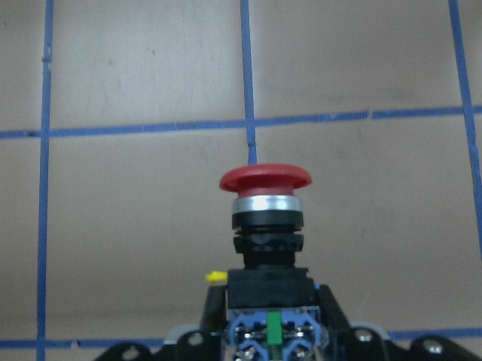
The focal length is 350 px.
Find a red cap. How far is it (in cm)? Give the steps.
Pixel: (258, 180)
Endpoints: (220, 182), (310, 178)
Apparent size = √((310 − 220)² + (182 − 178)²) = 90 px
Physical size ≈ 3.9 cm
Distance from the camera = focal length × physical size ÷ apparent size = 350 × 3.9 ÷ 90 = 15.2 cm
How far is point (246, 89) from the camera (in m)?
0.399
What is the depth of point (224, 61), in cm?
40.5
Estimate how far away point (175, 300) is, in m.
0.375
